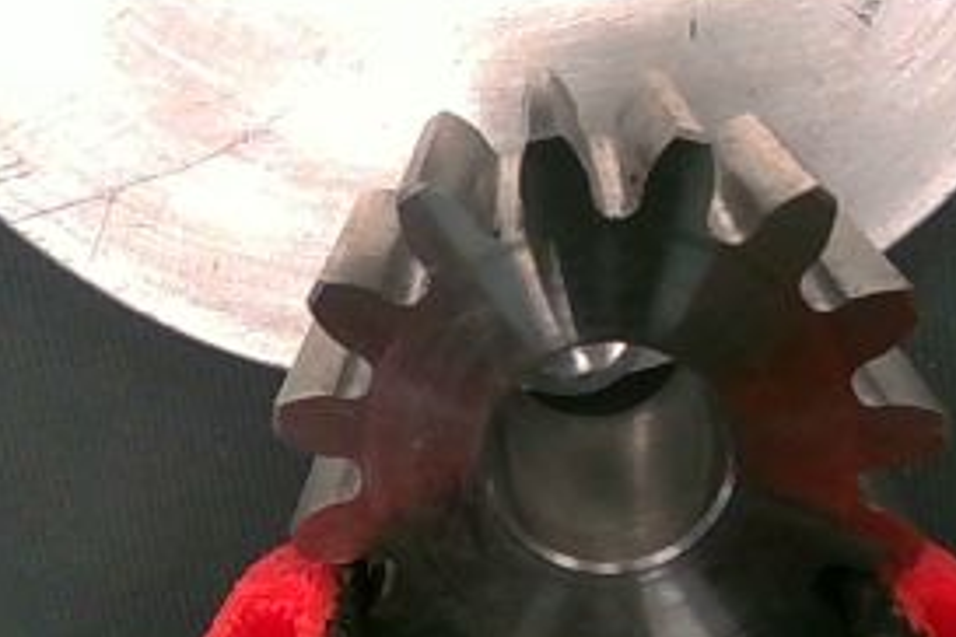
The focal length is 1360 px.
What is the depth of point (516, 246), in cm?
8.0
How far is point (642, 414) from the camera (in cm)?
9.4
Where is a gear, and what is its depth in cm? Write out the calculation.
Location: (523, 439)
Edges: (398, 610), (817, 182)
Span in the image = sqrt((817 - 398)^2 + (610 - 182)^2) = 599 px
True span: about 3.8 cm
Distance = focal length * true span / span in the image = 1360 * 3.8 / 599 = 8.6 cm
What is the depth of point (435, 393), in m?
0.082
